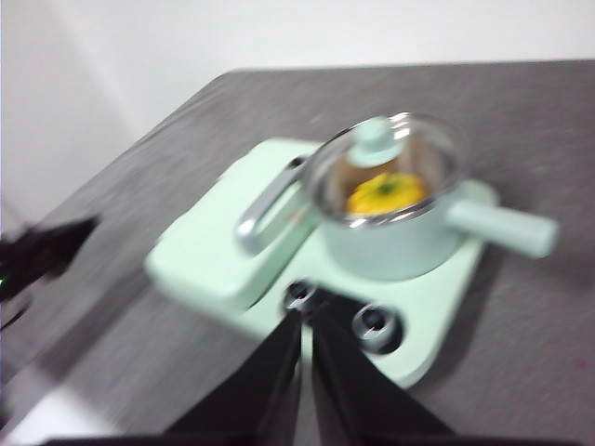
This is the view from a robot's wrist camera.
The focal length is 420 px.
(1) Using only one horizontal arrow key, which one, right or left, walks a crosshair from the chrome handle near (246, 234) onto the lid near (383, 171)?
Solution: right
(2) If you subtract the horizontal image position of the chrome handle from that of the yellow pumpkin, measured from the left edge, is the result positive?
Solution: yes
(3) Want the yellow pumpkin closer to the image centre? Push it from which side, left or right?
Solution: right
